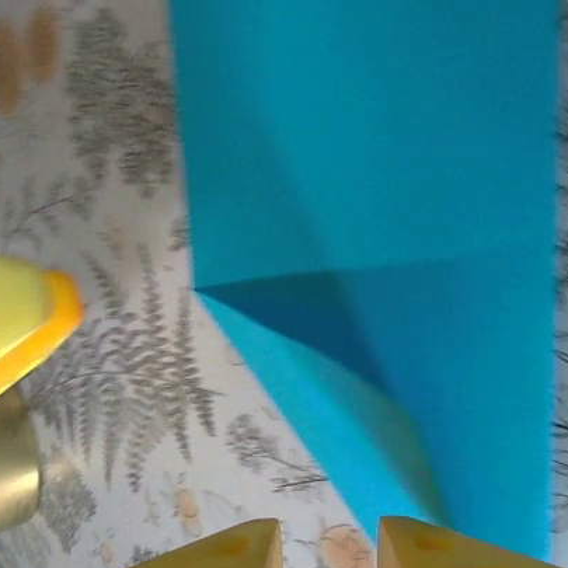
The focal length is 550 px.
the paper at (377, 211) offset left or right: Right 0.012 m
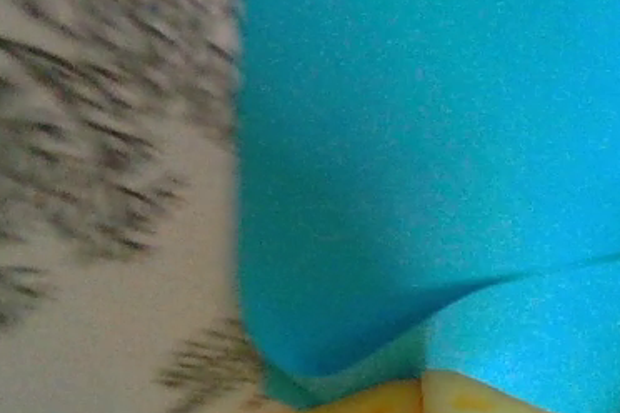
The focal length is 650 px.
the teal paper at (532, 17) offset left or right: Right 0.014 m
